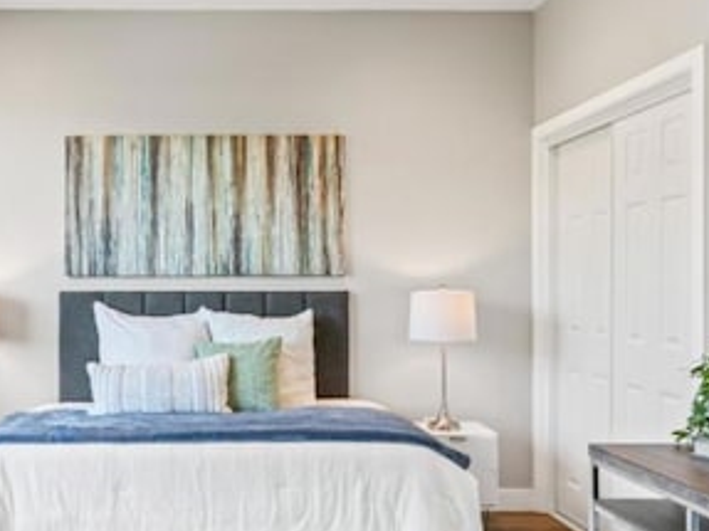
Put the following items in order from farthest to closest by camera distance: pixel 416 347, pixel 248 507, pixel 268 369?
pixel 416 347 → pixel 268 369 → pixel 248 507

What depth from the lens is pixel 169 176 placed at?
185 inches

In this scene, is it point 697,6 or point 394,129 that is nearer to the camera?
point 697,6

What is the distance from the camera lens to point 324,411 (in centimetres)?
399

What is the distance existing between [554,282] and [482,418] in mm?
860

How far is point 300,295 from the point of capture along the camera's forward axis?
15.6 feet

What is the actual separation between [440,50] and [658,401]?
2.30m

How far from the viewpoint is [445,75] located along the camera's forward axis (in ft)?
16.5

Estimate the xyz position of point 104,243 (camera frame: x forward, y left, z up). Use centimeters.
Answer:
(461, 142, 13)

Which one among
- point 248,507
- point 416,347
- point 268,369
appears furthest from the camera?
point 416,347

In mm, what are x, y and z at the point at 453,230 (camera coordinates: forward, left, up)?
(4989, -537, 191)

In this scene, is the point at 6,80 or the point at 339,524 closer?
the point at 339,524

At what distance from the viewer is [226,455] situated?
327cm

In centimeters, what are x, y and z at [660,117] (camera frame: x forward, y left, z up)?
(390, -127, 62)

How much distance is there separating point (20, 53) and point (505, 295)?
3084mm

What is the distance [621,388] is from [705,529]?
1.59 meters

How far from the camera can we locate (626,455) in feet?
8.91

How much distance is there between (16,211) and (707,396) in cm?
353

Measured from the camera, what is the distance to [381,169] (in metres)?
4.94

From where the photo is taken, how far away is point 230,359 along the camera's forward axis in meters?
4.12

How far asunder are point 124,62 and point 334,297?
70.3 inches

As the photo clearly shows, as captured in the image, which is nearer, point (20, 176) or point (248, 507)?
point (248, 507)

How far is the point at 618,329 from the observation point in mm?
4211
